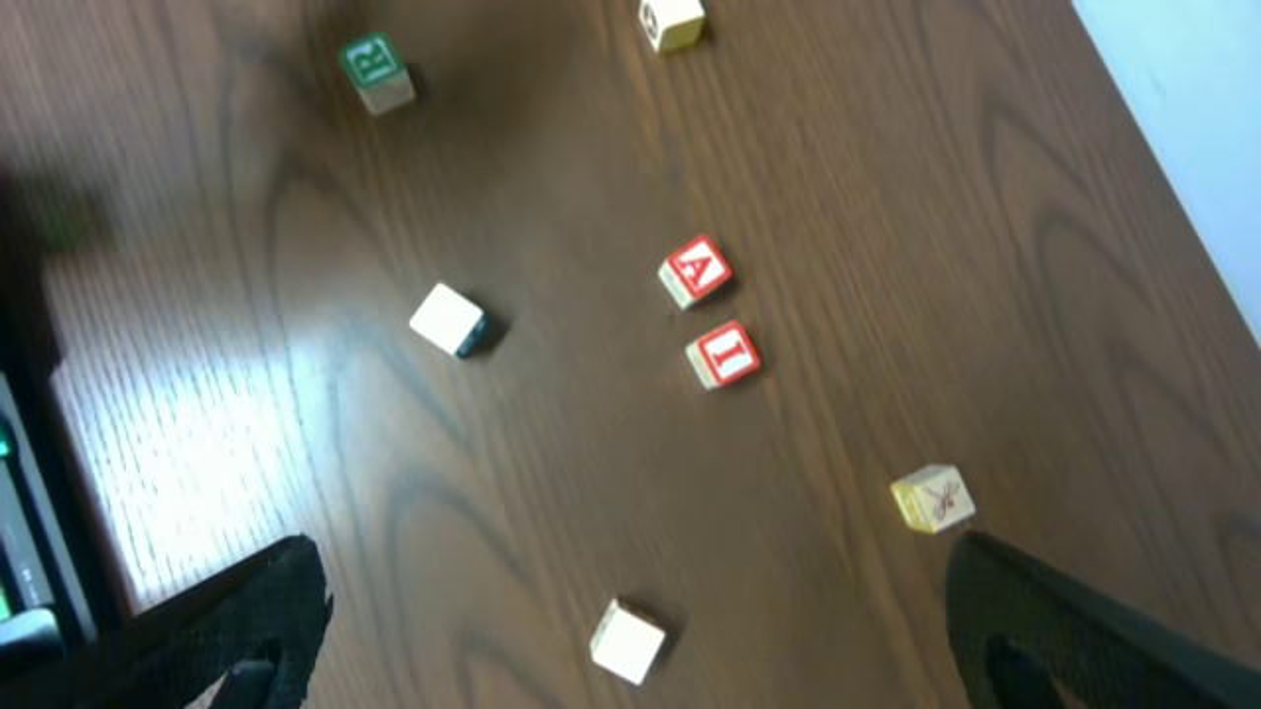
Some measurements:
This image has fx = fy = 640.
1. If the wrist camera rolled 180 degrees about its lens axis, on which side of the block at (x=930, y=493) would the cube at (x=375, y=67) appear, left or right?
right
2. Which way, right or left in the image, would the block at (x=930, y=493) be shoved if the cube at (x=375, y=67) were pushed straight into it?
right
